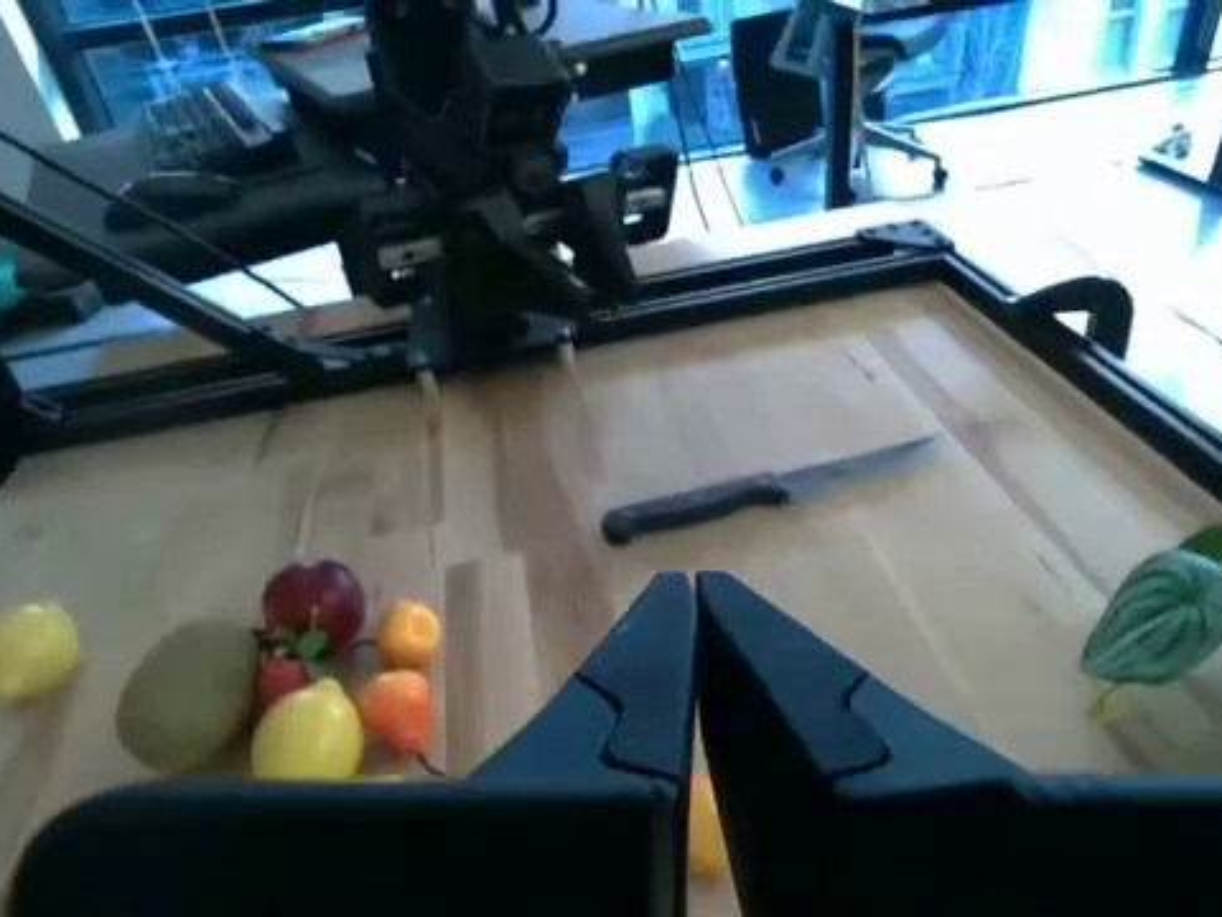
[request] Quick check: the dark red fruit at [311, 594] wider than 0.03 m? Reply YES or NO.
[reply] YES
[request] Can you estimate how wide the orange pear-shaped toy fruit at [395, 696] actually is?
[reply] about 0.029 m
